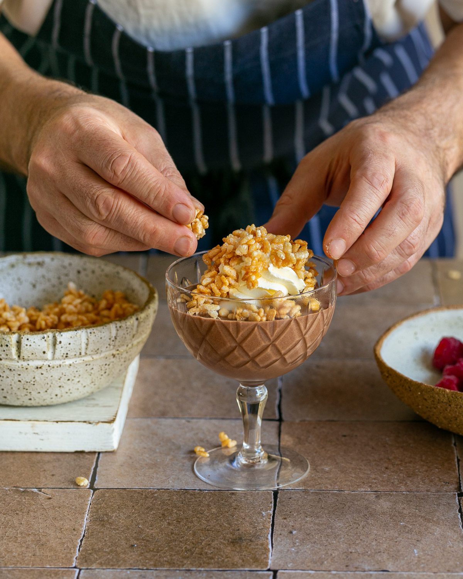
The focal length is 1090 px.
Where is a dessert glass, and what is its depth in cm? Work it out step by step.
Location: (250, 368)
Endpoints: (203, 252), (256, 488)
Size in pixels = sqrt((256 - 203)^2 + (488 - 252)^2) = 242 px
Real size: about 12.9 cm
Distance from the camera = focal length * real size / size in pixels = 1090 * 12.9 / 242 = 58.1 cm
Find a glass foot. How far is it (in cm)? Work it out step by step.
Location: (252, 474)
Endpoints: (195, 469), (308, 468)
Size in pixels = sqrt((308 - 195)^2 + (469 - 468)^2) = 113 px
Real size: about 6.3 cm
Distance from the camera = focal length * real size / size in pixels = 1090 * 6.3 / 113 = 60.8 cm
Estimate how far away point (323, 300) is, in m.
0.571
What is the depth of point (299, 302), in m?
0.555
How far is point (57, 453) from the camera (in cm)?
62.1
